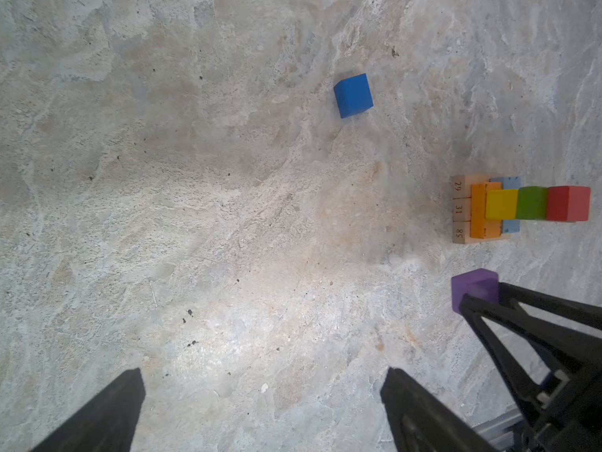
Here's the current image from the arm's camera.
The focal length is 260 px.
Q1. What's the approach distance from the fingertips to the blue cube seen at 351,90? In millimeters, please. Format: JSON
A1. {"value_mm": 221}

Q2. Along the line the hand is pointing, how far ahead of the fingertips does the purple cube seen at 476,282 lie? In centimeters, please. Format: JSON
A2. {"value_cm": 12.0}

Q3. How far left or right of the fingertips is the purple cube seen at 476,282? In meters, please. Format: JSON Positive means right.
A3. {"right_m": 0.185}

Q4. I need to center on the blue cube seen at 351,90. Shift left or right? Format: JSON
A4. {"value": "right"}

